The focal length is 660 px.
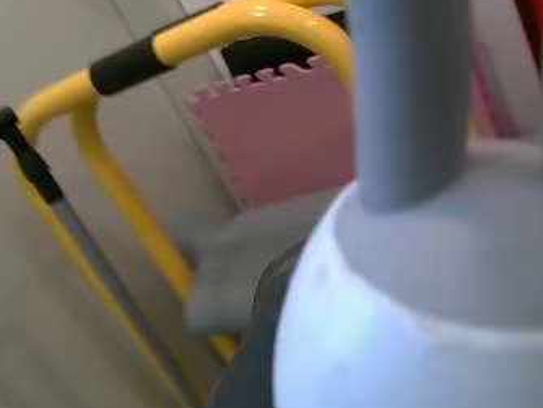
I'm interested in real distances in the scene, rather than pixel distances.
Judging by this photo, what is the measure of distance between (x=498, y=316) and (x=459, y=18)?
0.027 m

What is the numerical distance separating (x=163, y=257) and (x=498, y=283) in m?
0.958

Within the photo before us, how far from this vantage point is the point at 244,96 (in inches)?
45.37

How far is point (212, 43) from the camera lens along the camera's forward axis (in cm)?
73.8

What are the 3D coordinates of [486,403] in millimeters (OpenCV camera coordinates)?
(19, 17, 56)

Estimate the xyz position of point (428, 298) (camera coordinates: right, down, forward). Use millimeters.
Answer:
(14, 9, 59)

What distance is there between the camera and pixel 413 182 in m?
0.062

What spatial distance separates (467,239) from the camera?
61 millimetres

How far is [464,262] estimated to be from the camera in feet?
0.196

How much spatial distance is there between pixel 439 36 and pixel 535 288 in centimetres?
2.6

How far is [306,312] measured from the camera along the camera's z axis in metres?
0.066

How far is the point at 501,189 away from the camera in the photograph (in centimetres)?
6.2

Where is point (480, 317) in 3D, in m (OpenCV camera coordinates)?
(0.019, 0.010, 0.057)

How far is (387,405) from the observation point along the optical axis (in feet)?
0.192

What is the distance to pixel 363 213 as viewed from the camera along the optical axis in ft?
0.216

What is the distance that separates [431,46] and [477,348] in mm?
27
